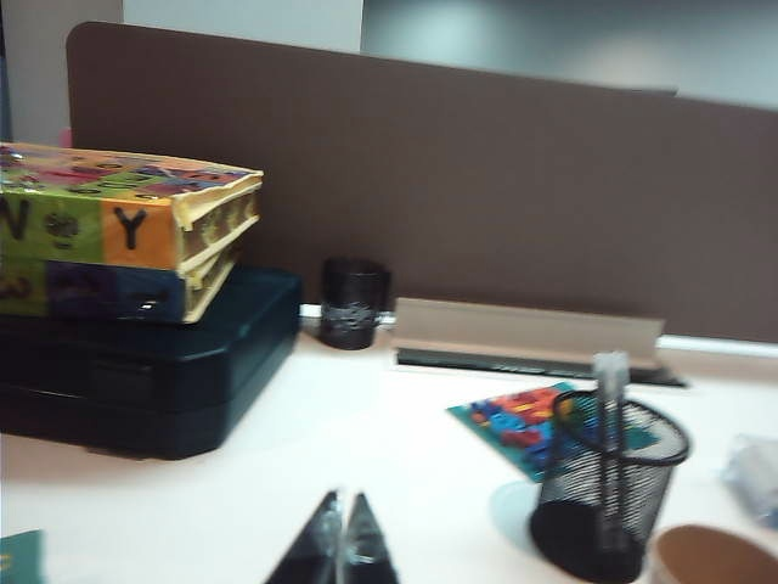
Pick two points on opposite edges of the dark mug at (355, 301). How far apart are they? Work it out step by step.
Real size: about 11.8 cm
Edges: (352, 350), (358, 258)
Size in the image = sqrt((358 - 352)^2 + (350 - 258)^2) = 92 px
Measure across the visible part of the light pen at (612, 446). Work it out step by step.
Real size: about 13.4 cm
Edges: (611, 353), (615, 550)
Size in the image = sqrt((615 - 611)^2 + (550 - 353)^2) = 197 px
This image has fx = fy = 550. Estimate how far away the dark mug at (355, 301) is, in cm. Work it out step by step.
Distance = focal length * real size / size in the image = 550 * 11.8 / 92 = 70.5 cm
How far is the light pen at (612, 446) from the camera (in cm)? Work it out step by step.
Distance = focal length * real size / size in the image = 550 * 13.4 / 197 = 37.4 cm
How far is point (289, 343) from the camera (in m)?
0.622
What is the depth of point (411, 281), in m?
0.751
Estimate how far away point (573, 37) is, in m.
4.401
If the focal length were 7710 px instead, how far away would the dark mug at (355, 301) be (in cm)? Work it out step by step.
Distance = focal length * real size / size in the image = 7710 * 11.8 / 92 = 988.9 cm
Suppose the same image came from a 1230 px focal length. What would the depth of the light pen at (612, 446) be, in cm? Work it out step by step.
Distance = focal length * real size / size in the image = 1230 * 13.4 / 197 = 83.7 cm
